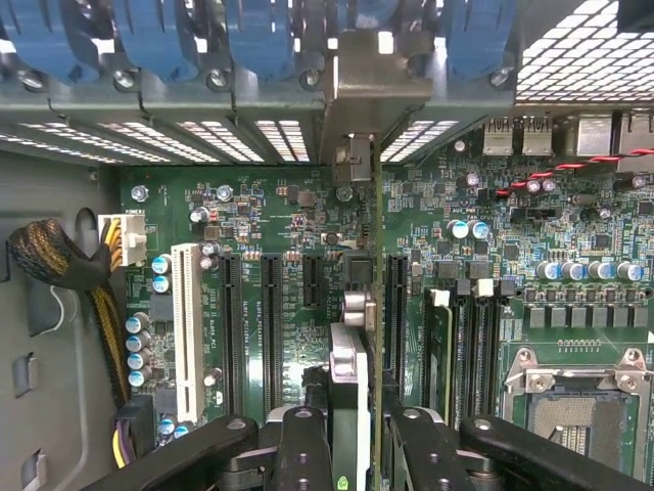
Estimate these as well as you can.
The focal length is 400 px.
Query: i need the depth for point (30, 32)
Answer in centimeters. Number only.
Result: 7.3
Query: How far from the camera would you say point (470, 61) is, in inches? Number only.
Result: 3.1
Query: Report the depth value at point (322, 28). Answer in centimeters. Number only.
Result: 8.1
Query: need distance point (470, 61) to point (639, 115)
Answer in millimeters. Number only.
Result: 136
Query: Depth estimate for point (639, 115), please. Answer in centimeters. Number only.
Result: 16.6
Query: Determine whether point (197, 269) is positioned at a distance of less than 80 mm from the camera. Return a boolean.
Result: false
